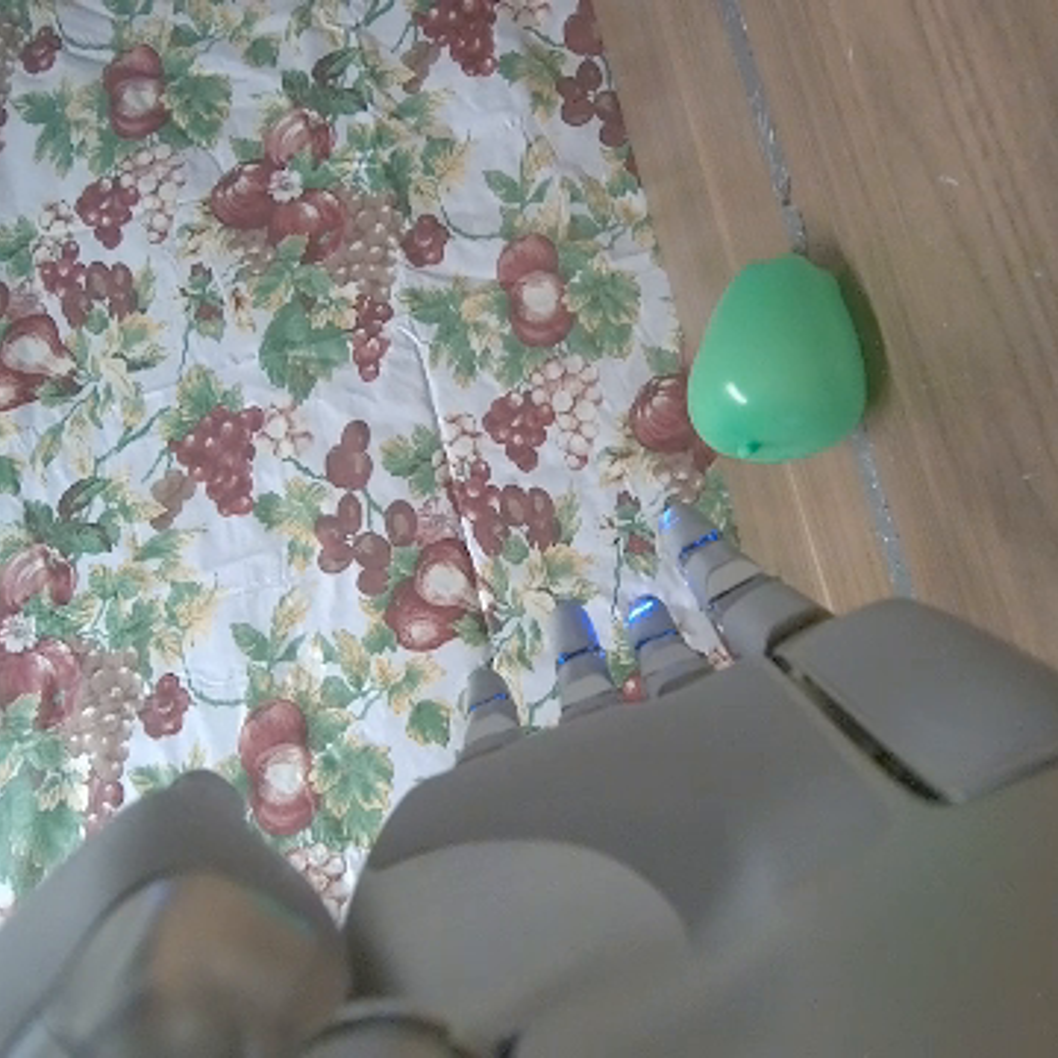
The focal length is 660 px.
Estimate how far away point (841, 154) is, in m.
0.24
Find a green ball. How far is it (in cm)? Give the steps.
Pixel: (774, 383)
Edges: (695, 358), (862, 358)
Apparent span = 862 − 695 = 167 px
True span ≈ 6.2 cm
Depth = focal length × true span / apparent span = 660 × 6.2 / 167 = 24.5 cm
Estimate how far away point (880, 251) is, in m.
0.23
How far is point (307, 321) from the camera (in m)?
0.57
